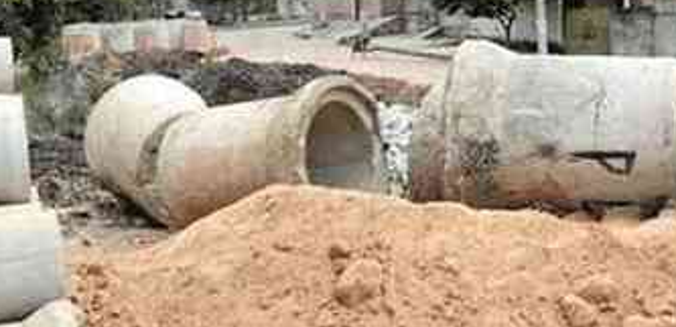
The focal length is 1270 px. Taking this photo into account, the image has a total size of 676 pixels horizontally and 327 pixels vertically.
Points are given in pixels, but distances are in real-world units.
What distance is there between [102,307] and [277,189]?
5.79 feet

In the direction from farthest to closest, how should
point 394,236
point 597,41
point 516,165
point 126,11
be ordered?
1. point 126,11
2. point 597,41
3. point 516,165
4. point 394,236

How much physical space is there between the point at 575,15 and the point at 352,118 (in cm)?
2275

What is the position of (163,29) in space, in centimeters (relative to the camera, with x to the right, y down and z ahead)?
(-463, -356, 3391)

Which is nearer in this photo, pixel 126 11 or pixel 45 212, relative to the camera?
pixel 45 212

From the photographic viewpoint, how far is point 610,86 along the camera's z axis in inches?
325

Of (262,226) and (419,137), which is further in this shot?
(419,137)

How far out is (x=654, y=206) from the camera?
8191 millimetres

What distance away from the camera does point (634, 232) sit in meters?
6.00

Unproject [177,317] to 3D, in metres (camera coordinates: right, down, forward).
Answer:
(-0.67, 0.65, 5.44)

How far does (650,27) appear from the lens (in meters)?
27.4

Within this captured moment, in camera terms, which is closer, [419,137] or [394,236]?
[394,236]

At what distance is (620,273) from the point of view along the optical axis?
5.31 metres

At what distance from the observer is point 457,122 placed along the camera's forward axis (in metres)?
8.47

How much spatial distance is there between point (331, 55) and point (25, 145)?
31.2 meters

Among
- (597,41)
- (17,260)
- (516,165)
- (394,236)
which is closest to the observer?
(17,260)

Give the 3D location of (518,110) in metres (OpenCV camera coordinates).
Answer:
(1.19, -0.35, 8.30)

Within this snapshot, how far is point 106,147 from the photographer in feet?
39.2

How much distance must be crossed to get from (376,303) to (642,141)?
11.4 ft

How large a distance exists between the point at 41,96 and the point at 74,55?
1084cm

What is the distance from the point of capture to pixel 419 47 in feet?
122

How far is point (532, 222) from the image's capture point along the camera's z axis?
604 cm

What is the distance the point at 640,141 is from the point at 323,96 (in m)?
2.56
